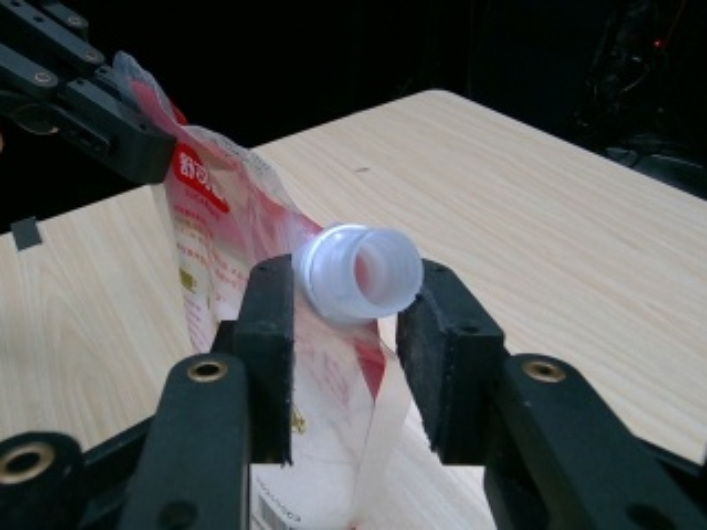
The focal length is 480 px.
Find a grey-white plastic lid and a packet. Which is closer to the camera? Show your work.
Grey-white plastic lid: at (356, 263), depth: about 8.1 cm
Packet: at (237, 221), depth: about 15.8 cm
Comparison: 8.1 < 15.8
Answer: grey-white plastic lid
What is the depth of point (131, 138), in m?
0.16
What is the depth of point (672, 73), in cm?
161.7
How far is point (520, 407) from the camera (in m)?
0.06
